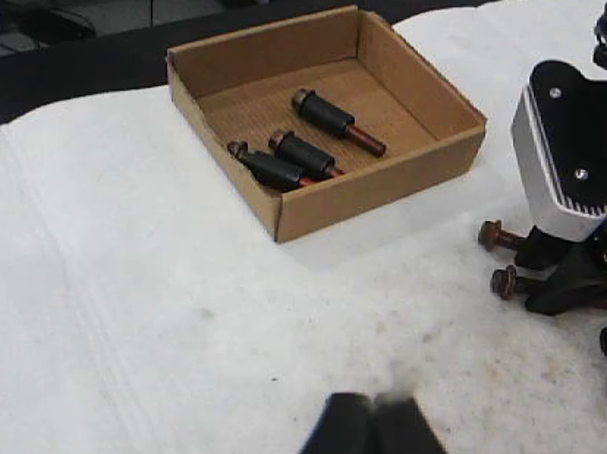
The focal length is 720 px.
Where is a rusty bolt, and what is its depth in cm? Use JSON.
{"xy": [493, 237], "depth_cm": 44.0}
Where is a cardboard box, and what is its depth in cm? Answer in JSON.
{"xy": [235, 81], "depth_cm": 51.4}
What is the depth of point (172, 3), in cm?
183.5
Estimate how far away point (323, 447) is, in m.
0.096
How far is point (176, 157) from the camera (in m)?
0.464
